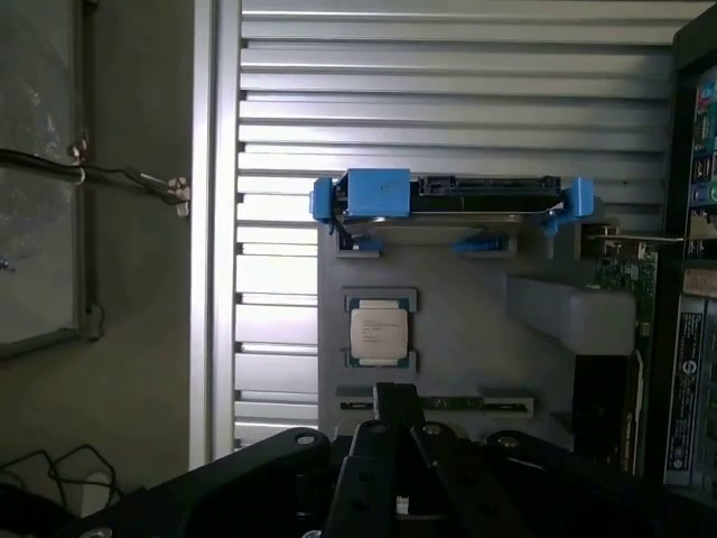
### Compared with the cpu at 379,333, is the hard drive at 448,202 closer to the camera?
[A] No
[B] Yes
B

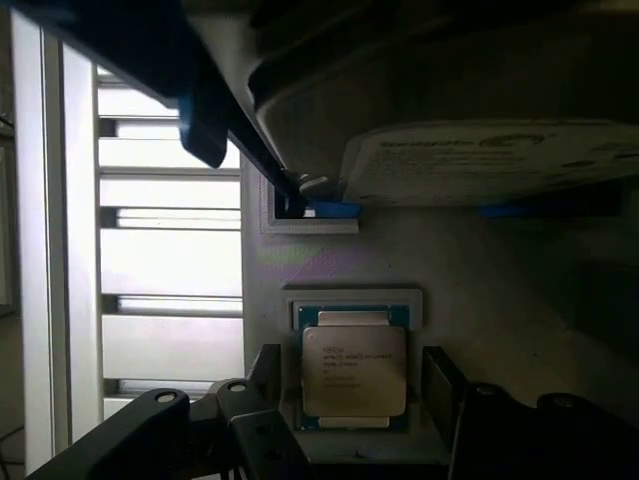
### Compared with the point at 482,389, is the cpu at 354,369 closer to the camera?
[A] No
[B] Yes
A

